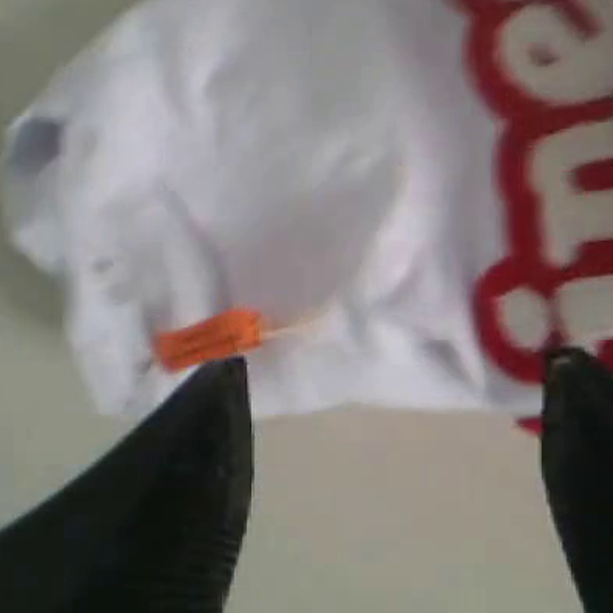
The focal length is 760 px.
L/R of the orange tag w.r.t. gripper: left
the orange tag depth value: 24cm
